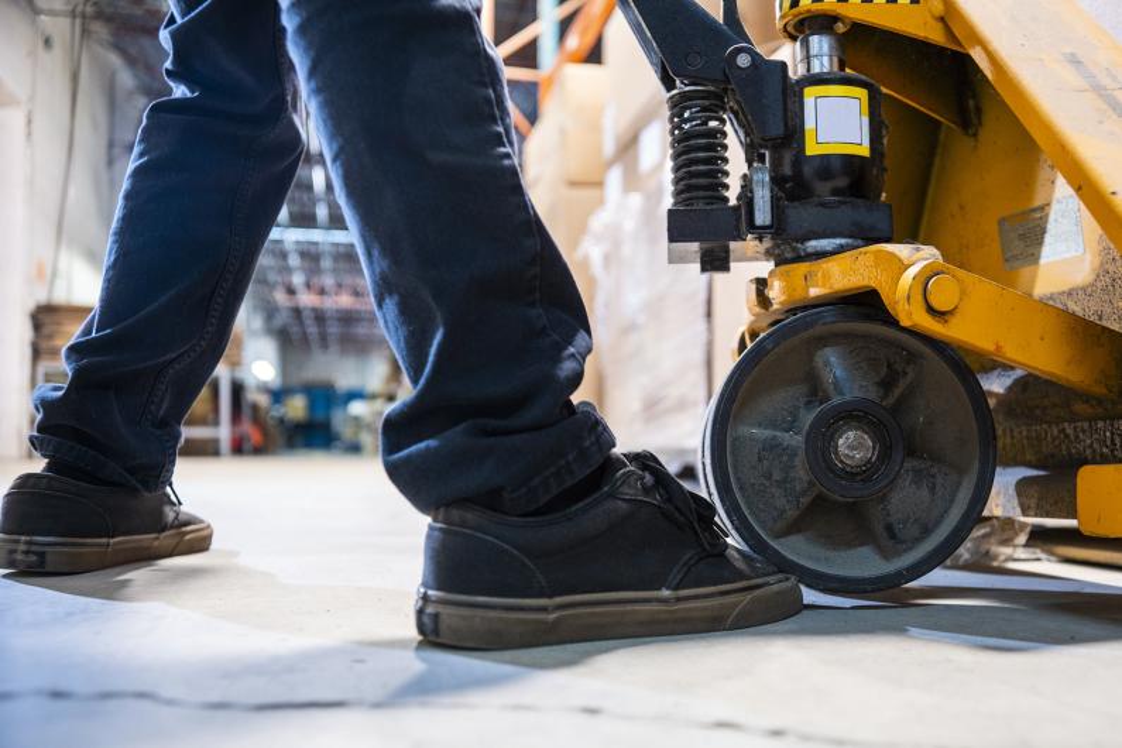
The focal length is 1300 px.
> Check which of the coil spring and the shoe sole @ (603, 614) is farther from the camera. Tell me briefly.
The coil spring sits farther back.
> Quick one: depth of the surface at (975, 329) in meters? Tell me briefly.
Around 1.044 m.
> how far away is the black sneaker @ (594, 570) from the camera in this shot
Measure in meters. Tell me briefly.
Roughly 0.912 m from the viewpoint.
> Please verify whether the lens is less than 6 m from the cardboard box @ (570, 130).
yes
